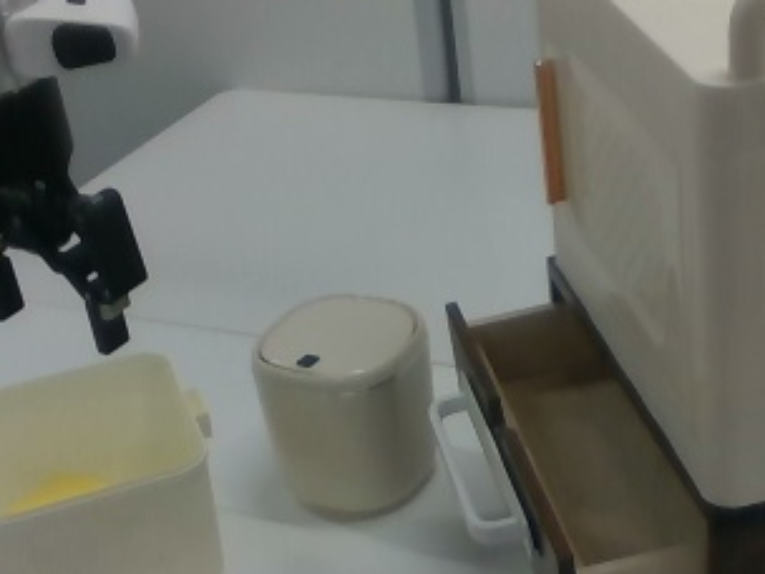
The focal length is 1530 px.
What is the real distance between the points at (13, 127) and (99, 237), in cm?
7.4
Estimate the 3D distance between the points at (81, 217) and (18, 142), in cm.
5.2
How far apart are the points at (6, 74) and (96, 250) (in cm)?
10.7
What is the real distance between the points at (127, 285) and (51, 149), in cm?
8.6
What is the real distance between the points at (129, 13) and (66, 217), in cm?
12.5
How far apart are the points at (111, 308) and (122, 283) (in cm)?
2.7
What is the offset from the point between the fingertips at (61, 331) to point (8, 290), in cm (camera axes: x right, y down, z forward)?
-3.6, -2.6, 1.5
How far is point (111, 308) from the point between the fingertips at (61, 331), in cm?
6.4
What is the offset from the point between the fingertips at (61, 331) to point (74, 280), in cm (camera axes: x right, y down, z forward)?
2.0, -2.5, -5.9
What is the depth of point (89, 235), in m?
0.85
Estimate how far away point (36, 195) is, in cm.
86.2
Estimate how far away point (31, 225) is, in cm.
87.2
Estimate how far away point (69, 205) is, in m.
0.86
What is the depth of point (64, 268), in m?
0.88
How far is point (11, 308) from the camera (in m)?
0.96
